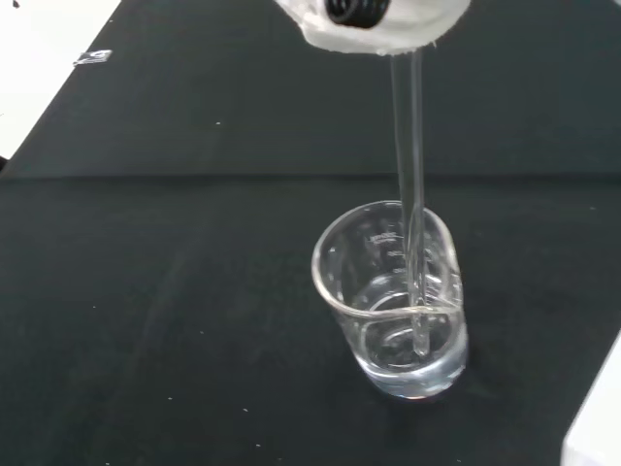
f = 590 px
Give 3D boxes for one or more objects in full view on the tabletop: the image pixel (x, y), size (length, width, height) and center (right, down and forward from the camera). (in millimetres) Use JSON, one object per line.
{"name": "clear glass beaker", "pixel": [358, 264], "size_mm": [69, 66, 98], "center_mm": [46, 40, 319]}

